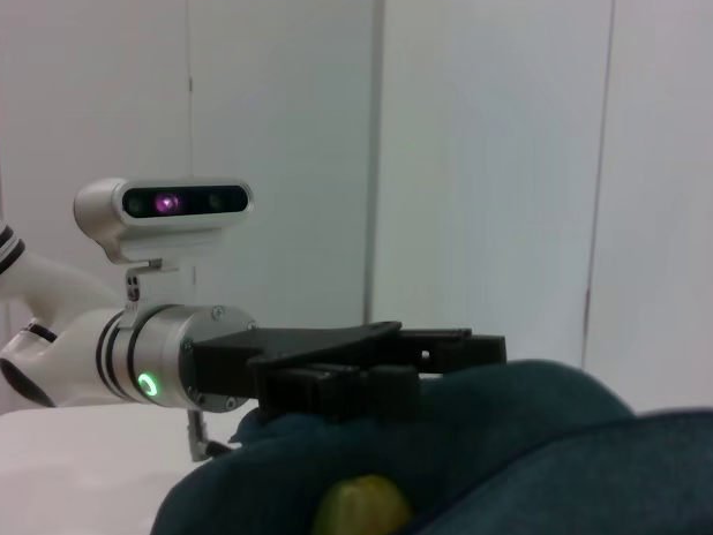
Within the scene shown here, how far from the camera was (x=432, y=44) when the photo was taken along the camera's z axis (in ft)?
3.351

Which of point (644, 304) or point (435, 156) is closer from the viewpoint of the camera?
point (644, 304)

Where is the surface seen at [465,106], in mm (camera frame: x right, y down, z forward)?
(145, -215, 932)

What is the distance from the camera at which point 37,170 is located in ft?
3.995

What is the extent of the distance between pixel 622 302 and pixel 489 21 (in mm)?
399

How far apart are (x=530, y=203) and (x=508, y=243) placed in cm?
6.8

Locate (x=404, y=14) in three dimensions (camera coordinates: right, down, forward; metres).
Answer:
(0.076, -0.404, 1.119)

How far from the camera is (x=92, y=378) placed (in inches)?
14.66

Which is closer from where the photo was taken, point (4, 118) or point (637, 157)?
point (637, 157)

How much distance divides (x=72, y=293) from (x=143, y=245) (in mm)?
92

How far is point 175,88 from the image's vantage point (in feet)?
3.986

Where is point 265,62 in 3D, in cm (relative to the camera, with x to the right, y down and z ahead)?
(-15.8, -35.8, 122.9)

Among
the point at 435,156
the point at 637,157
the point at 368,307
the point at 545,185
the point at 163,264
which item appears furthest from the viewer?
the point at 368,307

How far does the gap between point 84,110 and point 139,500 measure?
83.2cm

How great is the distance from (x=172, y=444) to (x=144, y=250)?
356 mm

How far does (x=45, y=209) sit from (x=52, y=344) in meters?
0.926

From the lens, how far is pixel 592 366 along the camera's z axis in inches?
27.76

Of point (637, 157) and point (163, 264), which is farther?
point (637, 157)

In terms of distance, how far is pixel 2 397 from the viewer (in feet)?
4.482

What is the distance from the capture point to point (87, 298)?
0.423 metres

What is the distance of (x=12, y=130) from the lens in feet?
3.916

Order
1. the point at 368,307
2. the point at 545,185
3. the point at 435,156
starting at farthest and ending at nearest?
the point at 368,307 → the point at 435,156 → the point at 545,185

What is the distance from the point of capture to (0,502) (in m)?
0.552
